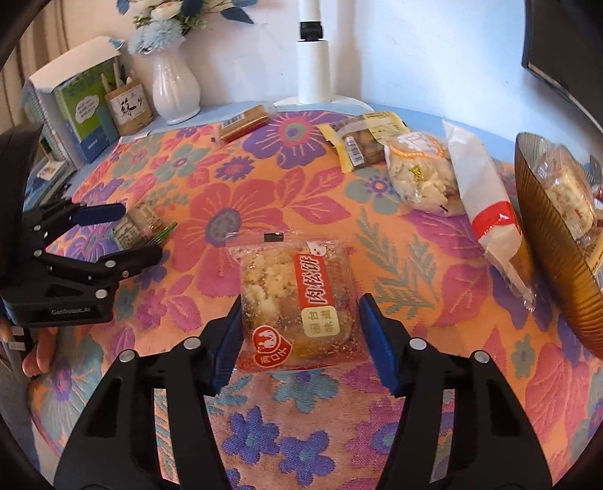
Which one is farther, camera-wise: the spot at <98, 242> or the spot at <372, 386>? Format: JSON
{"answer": "spot at <98, 242>"}
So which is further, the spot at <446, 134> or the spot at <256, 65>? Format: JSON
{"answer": "spot at <256, 65>"}
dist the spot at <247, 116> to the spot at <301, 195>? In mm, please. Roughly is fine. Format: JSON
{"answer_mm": 143}
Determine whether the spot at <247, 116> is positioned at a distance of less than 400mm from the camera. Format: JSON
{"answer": true}
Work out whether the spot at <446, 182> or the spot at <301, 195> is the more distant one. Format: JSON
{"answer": "spot at <301, 195>"}
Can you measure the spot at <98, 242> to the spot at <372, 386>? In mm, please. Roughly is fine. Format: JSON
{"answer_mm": 264}
